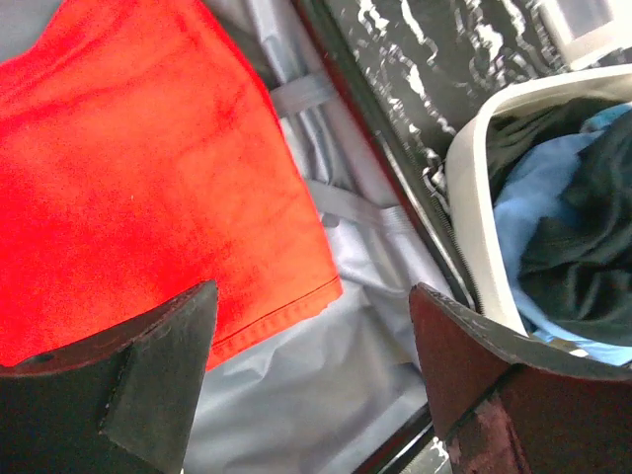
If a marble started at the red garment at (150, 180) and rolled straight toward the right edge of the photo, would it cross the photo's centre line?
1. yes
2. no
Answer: 1. yes
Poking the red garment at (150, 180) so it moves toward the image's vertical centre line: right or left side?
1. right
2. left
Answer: 2. left
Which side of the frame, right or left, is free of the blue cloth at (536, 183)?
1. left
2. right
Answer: 1. left
